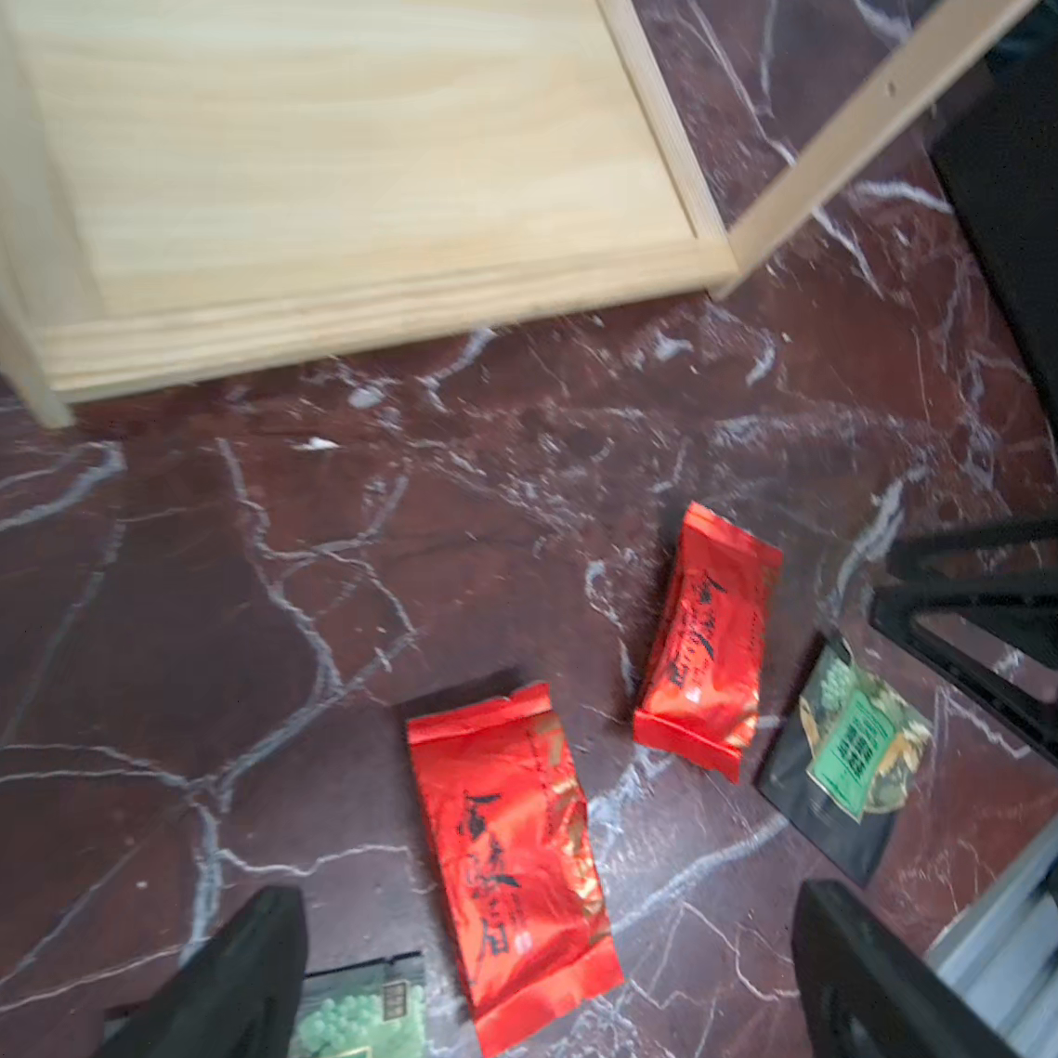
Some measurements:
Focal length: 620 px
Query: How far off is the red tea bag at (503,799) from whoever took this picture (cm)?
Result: ~21.8 cm.
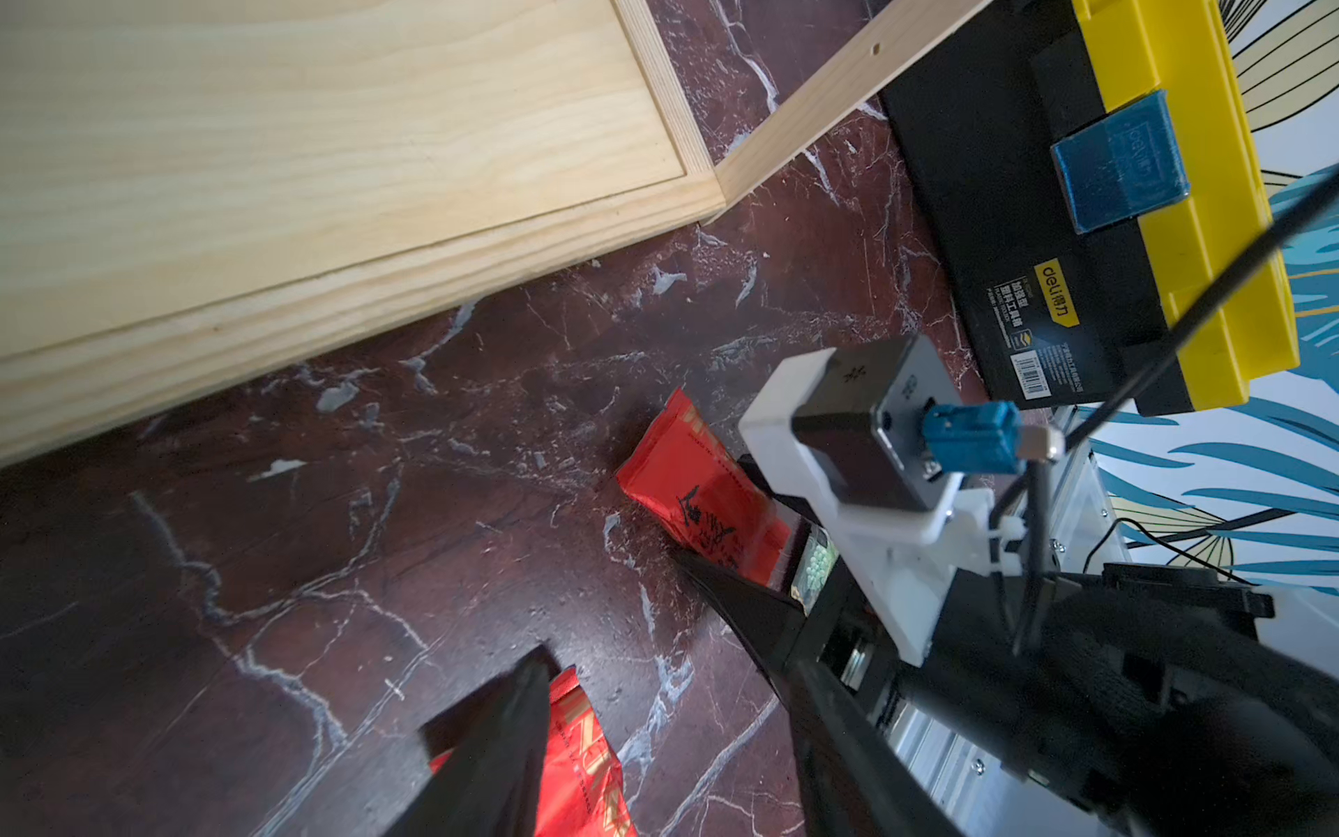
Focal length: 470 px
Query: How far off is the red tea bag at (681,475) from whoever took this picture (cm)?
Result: ~21.4 cm.
